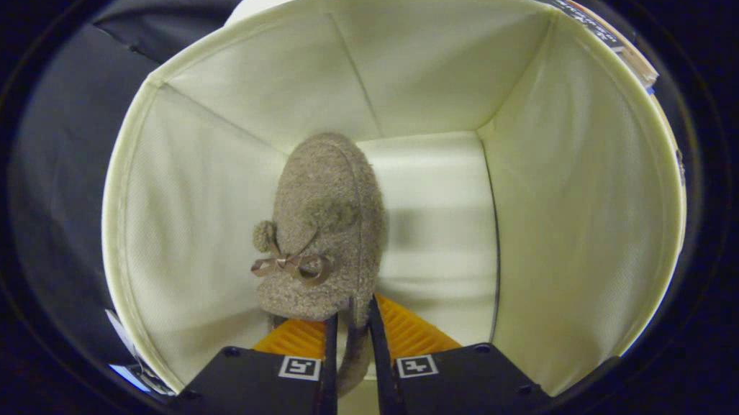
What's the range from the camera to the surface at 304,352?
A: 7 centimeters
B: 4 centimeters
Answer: A: 7 centimeters
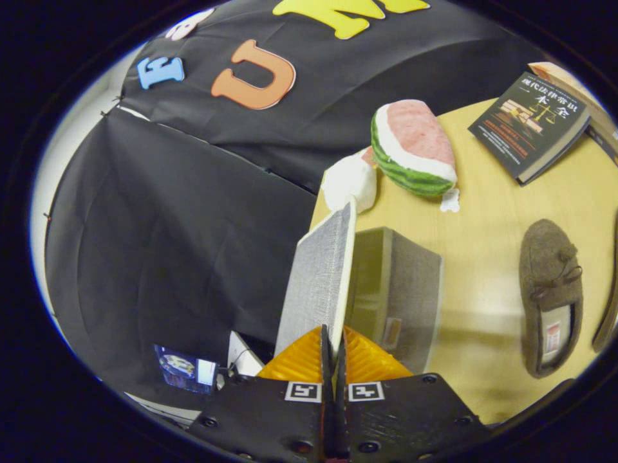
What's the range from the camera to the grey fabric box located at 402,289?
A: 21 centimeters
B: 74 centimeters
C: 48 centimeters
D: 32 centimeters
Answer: A: 21 centimeters
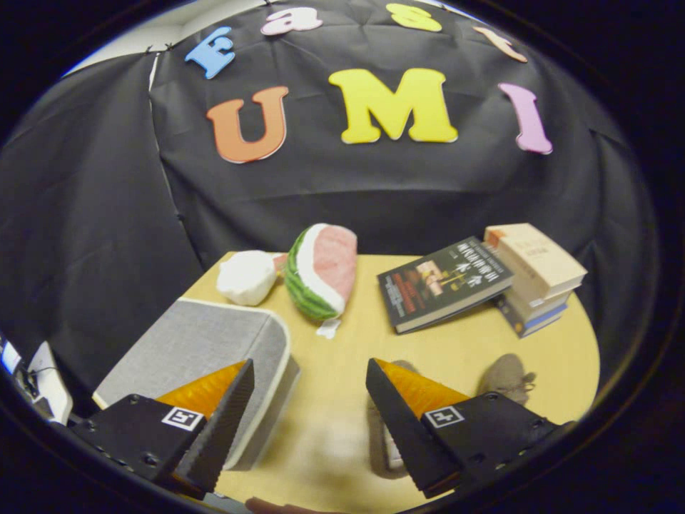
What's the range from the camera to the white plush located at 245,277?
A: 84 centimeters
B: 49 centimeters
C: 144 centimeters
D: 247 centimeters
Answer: B: 49 centimeters
